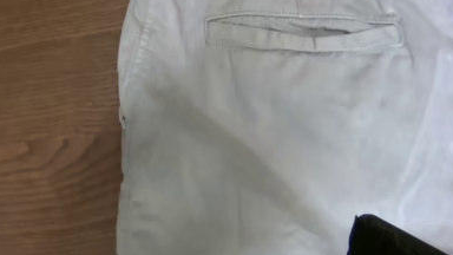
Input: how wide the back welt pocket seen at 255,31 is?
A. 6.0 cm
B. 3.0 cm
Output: B. 3.0 cm
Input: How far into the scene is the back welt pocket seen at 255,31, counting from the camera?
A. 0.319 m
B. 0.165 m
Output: A. 0.319 m
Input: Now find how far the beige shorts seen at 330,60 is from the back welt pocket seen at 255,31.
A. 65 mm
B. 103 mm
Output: A. 65 mm
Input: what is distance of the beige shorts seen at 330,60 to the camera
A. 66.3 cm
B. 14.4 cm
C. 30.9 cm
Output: C. 30.9 cm
